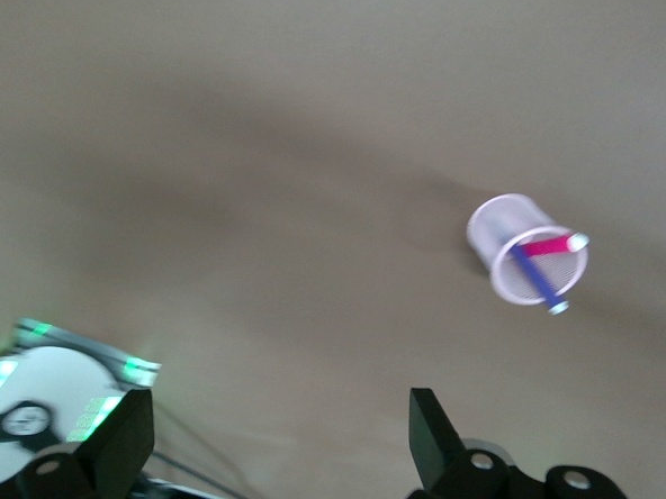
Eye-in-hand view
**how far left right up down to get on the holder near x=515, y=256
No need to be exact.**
225 mm to the right and 13 mm up.

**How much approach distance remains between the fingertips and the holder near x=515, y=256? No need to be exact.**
291 mm.

